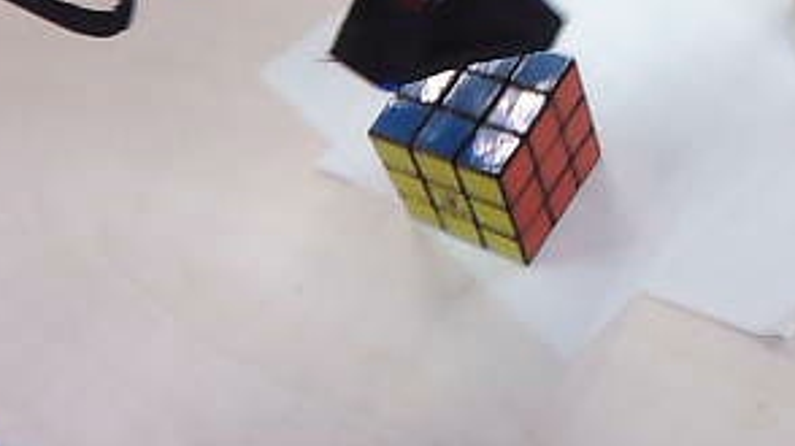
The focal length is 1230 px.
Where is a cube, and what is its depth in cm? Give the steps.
Location: (488, 147)
Opposite edges: (399, 191), (595, 137)
Size in pixels = √((595 − 399)² + (191 − 137)²) = 203 px
Actual size ≈ 7.6 cm
Distance = focal length × actual size ÷ size in pixels = 1230 × 7.6 ÷ 203 = 46.0 cm
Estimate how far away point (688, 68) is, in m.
0.506
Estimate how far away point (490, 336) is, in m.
0.445
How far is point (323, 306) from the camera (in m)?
0.466
